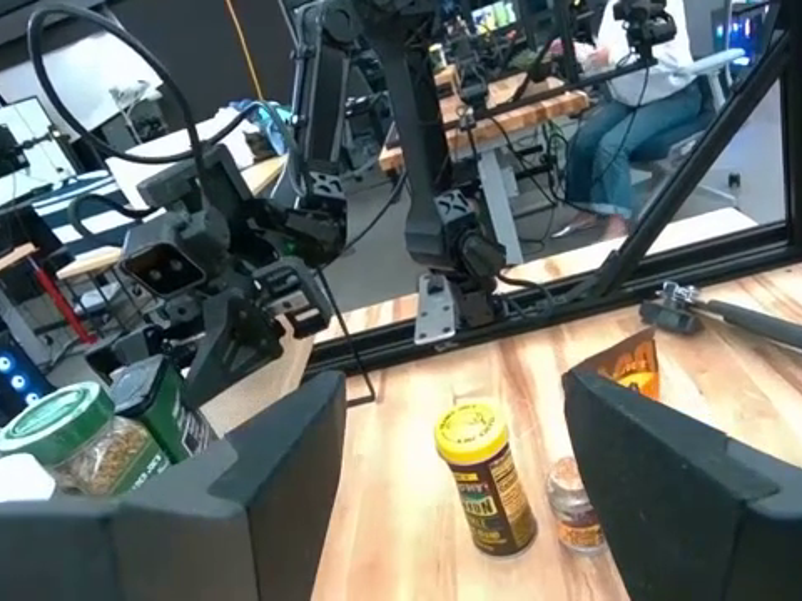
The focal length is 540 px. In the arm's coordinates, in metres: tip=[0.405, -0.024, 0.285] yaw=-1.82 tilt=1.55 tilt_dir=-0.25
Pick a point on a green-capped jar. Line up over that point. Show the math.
Green-capped jar: at (101, 453)
Where the gripper would land: below the image
Error right in the image ≈ -0.165 m
Error up in the image ≈ 0.098 m
Image right, in the arm's axes = (cos(yaw), sin(yaw)) = (cos(-1.82), sin(-1.82)) = (-0.247, -0.969)
Image up, in the arm's axes = (-sin(yaw), cos(yaw)) = (0.969, -0.247)
Move = error right · image right + error up · image up = -0.165 · (-0.247, -0.969) + 0.098 · (0.969, -0.247) = (0.136, 0.136) m
New position = tip + move = (0.405, -0.024) + (0.136, 0.136) = (0.541, 0.112) m
Distance to move = √(0.136² + 0.136²) = 0.192 m
Lined up before moving (within 0.02 m)? 0.192 ≥ 0.02, so no
